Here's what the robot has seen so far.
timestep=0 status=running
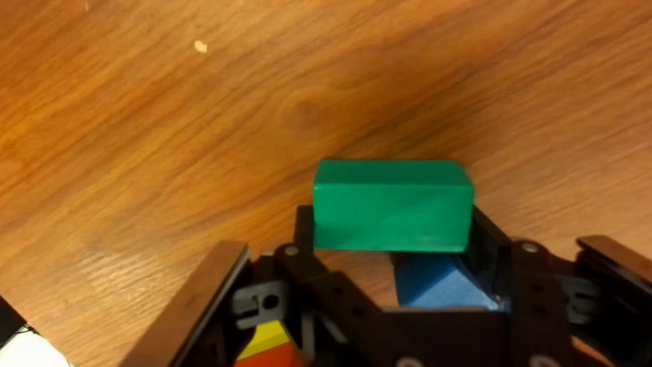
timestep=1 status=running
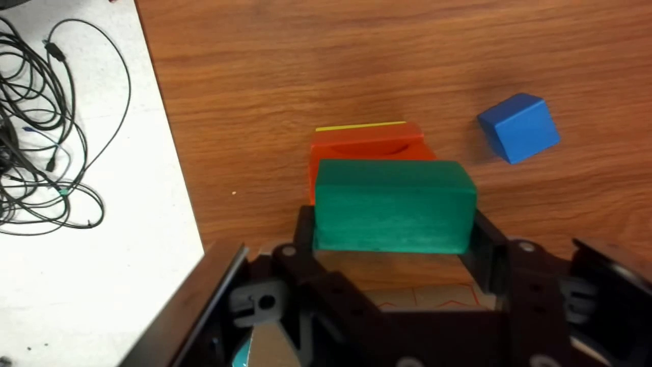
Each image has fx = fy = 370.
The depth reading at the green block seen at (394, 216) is fourteen centimetres.
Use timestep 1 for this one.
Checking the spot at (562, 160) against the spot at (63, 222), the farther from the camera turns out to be the spot at (63, 222).
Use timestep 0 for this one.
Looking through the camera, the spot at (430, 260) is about sixteen centimetres away.
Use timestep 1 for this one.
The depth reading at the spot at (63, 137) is one hundred six centimetres.
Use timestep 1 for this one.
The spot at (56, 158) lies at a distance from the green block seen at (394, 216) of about one hundred twenty-four centimetres.
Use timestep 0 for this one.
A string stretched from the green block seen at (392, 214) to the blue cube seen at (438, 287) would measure four centimetres.
